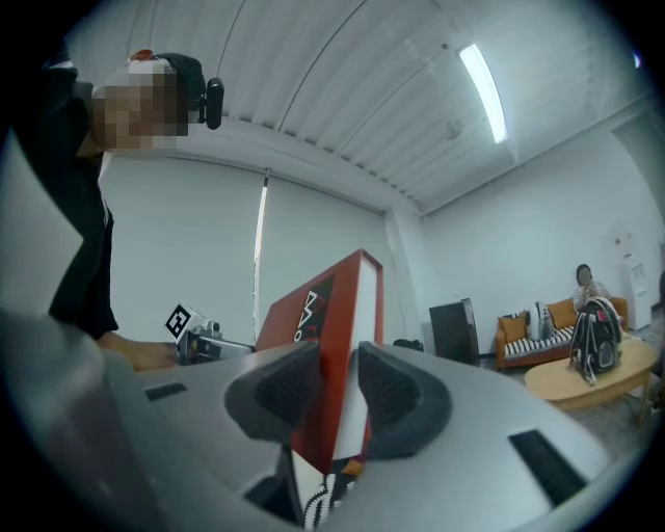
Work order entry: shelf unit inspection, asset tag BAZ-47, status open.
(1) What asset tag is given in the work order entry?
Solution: The asset tag is BAZ-47.
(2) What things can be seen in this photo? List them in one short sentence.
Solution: A red book, two dark gripper jaws, a person in a cap, a black-and-white square marker, a sofa with cushions, a wooden table, a backpack and another person are in view.
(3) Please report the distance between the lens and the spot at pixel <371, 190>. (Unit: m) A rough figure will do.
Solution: 2.0 meters.
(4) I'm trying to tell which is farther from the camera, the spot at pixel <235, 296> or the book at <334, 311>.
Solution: The spot at pixel <235, 296>.
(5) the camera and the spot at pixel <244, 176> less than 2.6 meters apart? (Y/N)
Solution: Y.
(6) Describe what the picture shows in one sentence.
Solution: A wide-angle view from a gripper shows its dark jaws around a red book, with a person in a cap on the left and someone near a sofa and a wooden table in the background on the right.
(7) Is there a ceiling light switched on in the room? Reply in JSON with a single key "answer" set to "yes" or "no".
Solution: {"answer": "yes"}
